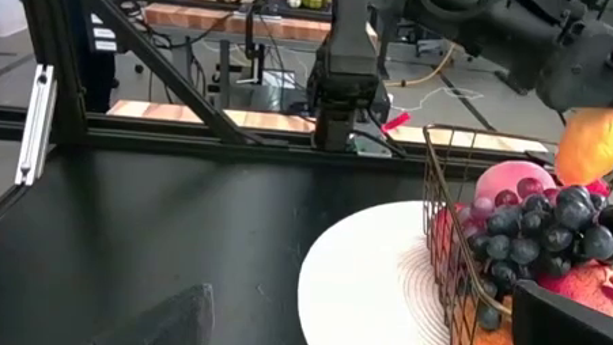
[request] What's the lateral misalignment of the mango near <604, 133> relative to the jaws? Roughly is fine. Spell it out.
[reply] right by two hundred five millimetres
[request] in gripper frame, up/down to the mango near <604, 133>? Roughly is fine. Spell it out.
[reply] up by seven millimetres
[request] How far forward is the mango near <604, 133>, measured from the fingertips along where the gripper points? Roughly is fine. Spell it out.
[reply] two hundred fifty-two millimetres
